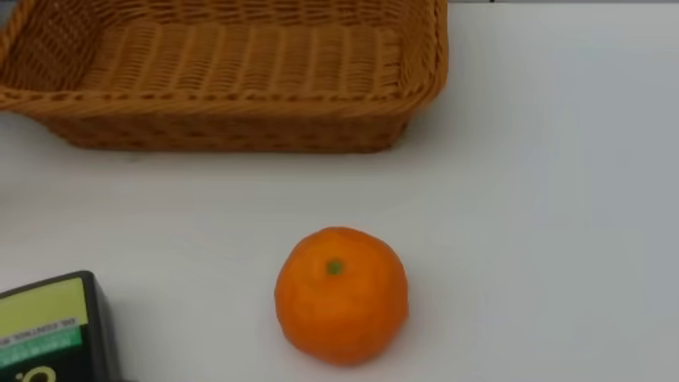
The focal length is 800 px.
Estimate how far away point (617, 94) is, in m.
0.60
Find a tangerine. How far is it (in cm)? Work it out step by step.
Pixel: (343, 295)
Edges: (312, 356), (372, 237)
Size in the image = √((372 - 312)² + (356 - 237)²) = 133 px
Actual size ≈ 7.0 cm
Distance from the camera = focal length × actual size / size in the image = 800 × 7.0 / 133 = 42.1 cm
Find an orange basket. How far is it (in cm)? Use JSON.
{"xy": [217, 42], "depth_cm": 63.6}
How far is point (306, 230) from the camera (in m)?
0.51
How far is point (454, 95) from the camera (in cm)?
60.5
